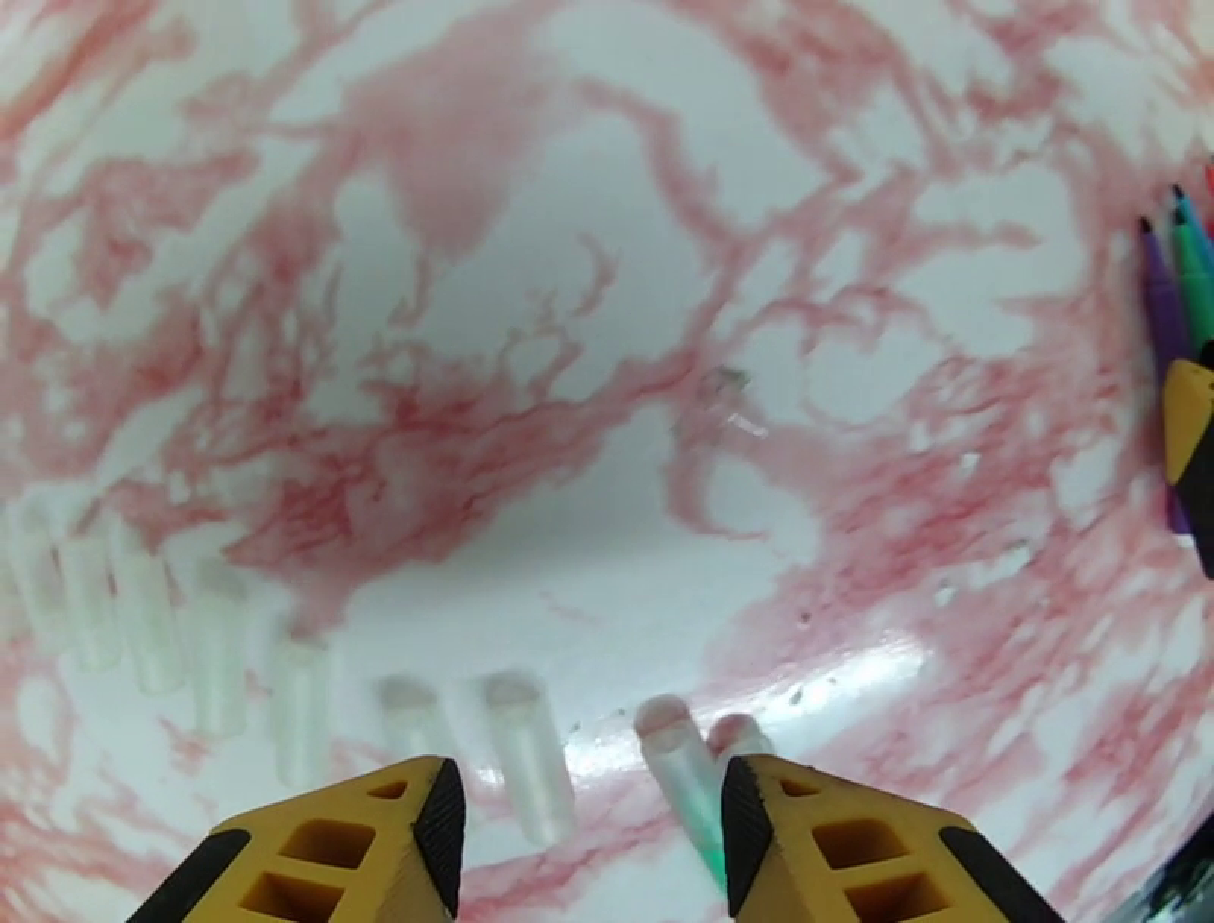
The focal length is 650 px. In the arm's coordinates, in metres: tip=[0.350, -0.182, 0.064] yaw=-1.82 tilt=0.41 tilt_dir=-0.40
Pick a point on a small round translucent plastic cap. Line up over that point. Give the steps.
Small round translucent plastic cap: pixel (524, 735)
Where the gripper would land: (587, 654)
Error right in the picture ≈ -0.016 m
Error up in the picture ≈ -0.023 m
Picture right, in the arm's axes = (cos(yaw), sin(yaw)) = (cos(-1.82), sin(-1.82)) = (-0.247, -0.969)
Picture up, in the arm's axes = (-sin(yaw), cos(yaw)) = (0.969, -0.247)
Move = error right × picture right + error up × picture up = -0.016 × (-0.247, -0.969) + (-0.023) × (0.969, -0.247) = (-0.018, 0.021) m
Target = tip + move = (0.350, -0.182) + (-0.018, 0.021) = (0.332, -0.161) m
Distance to move = √((-0.018)² + 0.021²) = 0.028 m
Already lined up (within 0.02 m)? 0.028 ≥ 0.02, so no
